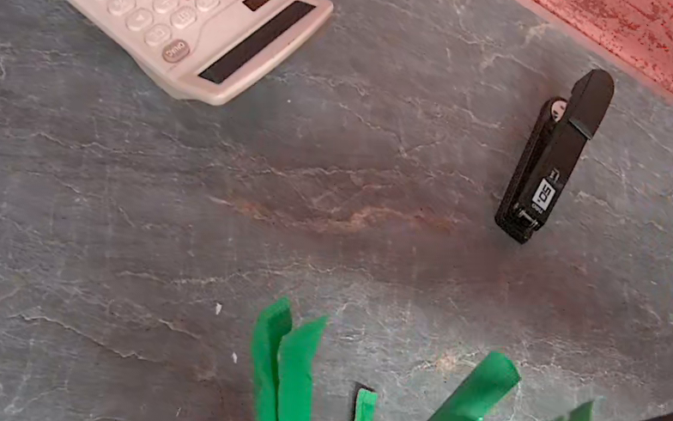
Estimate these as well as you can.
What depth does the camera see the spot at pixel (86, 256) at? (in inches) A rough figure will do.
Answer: Approx. 13 inches.
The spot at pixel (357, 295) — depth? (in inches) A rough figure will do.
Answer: Approx. 15 inches.
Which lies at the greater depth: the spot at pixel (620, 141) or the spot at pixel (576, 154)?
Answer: The spot at pixel (620, 141).
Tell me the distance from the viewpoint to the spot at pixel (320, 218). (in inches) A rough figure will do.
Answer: Approx. 16 inches.
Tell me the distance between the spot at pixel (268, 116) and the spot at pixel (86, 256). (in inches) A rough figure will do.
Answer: Approx. 6 inches.
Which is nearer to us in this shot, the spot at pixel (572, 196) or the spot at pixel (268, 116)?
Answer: The spot at pixel (268, 116).
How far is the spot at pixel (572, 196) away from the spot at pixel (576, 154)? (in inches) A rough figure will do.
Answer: Approx. 2 inches.
